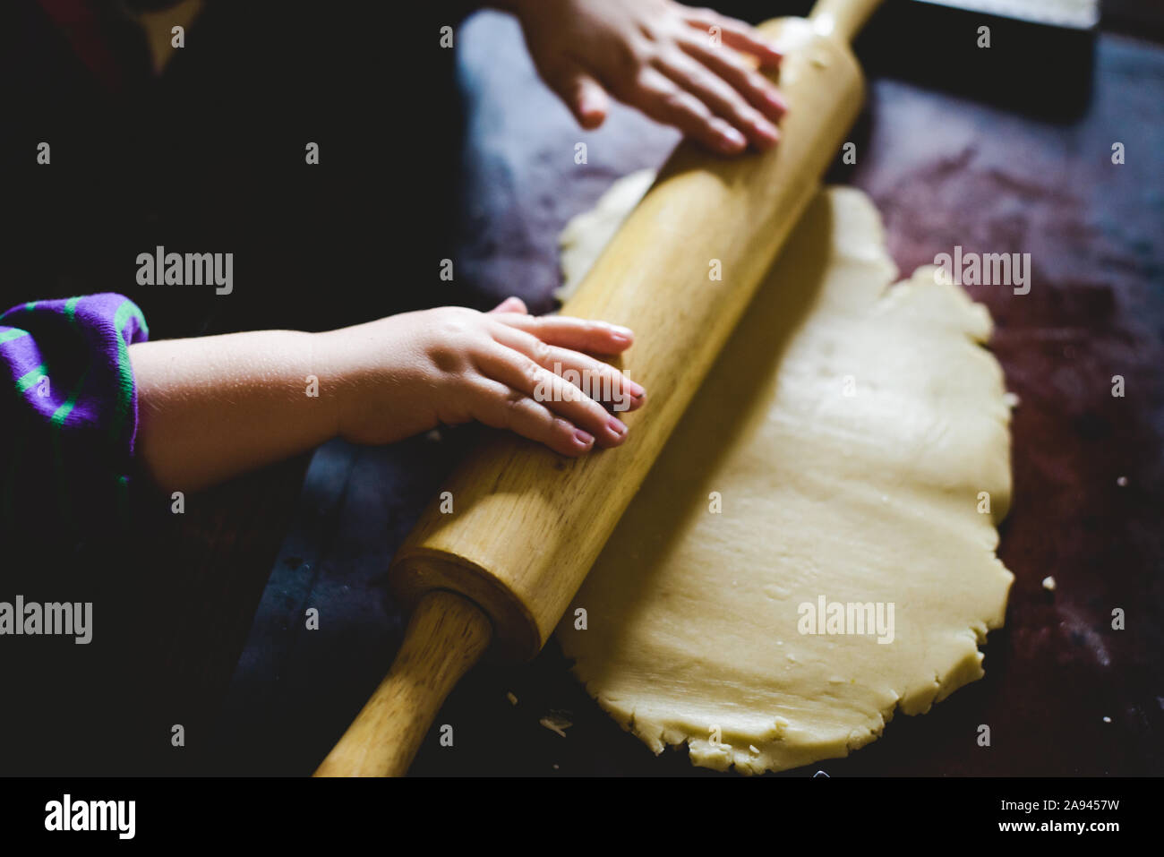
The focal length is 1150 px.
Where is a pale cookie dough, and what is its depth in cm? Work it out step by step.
Pixel: (809, 517)
Edge pixels: (702, 764), (920, 270)
Span in pixels = √((920 - 702)² + (764 - 270)²) = 540 px
Actual span ≈ 21.8 cm
Distance = focal length · actual span / span in pixels = 1150 · 21.8 / 540 = 46.4 cm
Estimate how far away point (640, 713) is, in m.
0.420
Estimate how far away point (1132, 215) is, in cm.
58.6
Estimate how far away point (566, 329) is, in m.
0.421
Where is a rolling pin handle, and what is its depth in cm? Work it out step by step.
Pixel: (412, 689)
Edge pixels: (352, 775), (470, 601)
Span in pixels = √((470 - 352)² + (775 - 601)²) = 210 px
Actual span ≈ 7.2 cm
Distance = focal length · actual span / span in pixels = 1150 · 7.2 / 210 = 39.4 cm
